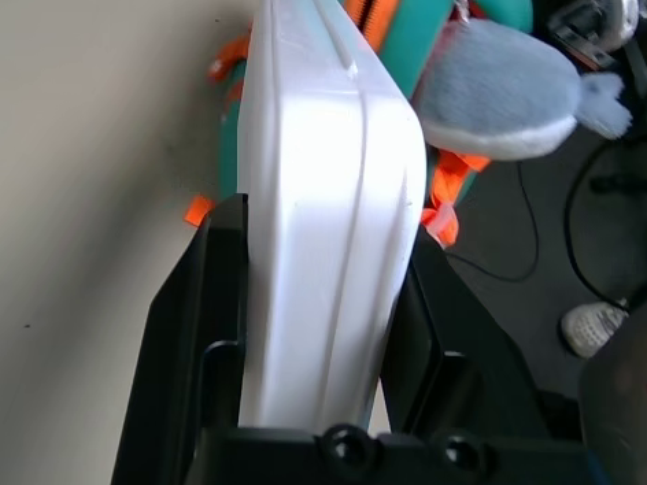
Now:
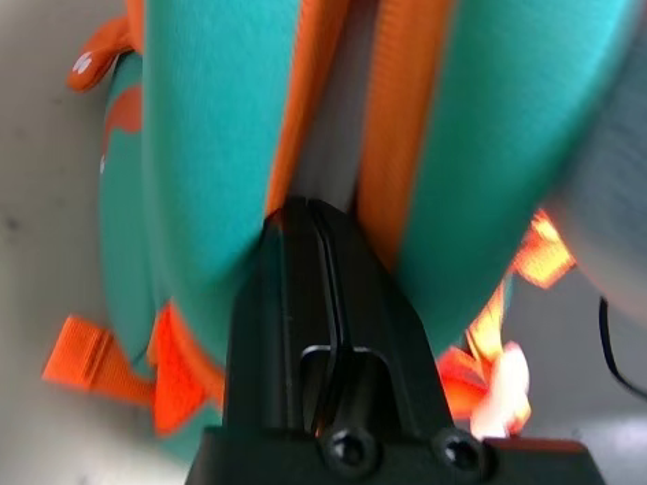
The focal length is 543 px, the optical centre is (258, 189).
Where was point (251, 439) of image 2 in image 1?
on the gripper
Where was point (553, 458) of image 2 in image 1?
on the gripper
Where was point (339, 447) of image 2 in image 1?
on the gripper
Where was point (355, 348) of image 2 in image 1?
on the gripper
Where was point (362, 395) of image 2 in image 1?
on the gripper
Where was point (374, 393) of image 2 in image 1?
on the gripper
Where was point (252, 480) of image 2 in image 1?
on the gripper
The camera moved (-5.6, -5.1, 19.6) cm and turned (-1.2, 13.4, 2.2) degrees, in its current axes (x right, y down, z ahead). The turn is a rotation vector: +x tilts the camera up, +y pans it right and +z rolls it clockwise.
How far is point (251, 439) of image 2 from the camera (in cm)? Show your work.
Match in image 1: it moves with the camera, so can't triangulate
Depth: about 6.1 cm
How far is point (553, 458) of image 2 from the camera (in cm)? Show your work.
Match in image 1: it moves with the camera, so can't triangulate
Depth: about 6.1 cm
